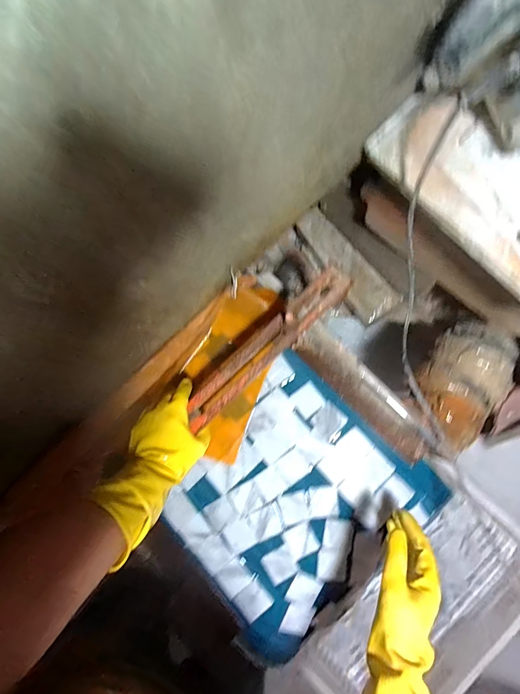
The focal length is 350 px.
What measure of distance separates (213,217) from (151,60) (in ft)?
0.469

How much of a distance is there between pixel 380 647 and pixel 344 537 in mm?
173

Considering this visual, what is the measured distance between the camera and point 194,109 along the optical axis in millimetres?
222

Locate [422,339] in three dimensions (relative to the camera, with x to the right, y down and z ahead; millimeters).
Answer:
(401, -17, 851)

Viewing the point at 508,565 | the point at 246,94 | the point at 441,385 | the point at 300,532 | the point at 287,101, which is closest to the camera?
the point at 246,94

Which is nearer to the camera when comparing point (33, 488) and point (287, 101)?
point (287, 101)

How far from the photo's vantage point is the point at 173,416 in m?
0.475

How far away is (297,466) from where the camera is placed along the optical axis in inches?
22.55

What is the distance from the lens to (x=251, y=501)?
56.7 cm

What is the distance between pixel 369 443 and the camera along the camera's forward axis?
1.861 feet

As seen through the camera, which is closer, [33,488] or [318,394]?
[33,488]

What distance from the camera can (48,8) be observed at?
0.137 m

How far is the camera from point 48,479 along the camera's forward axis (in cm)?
41.4

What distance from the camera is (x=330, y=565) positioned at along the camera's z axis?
0.542 metres

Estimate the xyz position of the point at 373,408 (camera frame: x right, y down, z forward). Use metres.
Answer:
(0.187, 0.102, 0.572)

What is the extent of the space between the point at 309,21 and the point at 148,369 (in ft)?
1.192

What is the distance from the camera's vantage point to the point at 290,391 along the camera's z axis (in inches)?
23.34

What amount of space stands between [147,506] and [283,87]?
1.391ft

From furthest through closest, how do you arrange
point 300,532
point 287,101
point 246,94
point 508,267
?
1. point 300,532
2. point 508,267
3. point 287,101
4. point 246,94

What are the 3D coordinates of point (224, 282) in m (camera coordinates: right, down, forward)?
(-0.044, -0.080, 0.435)

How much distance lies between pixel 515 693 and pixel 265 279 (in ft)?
4.052

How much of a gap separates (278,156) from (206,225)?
0.092 m

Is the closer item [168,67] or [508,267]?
[168,67]
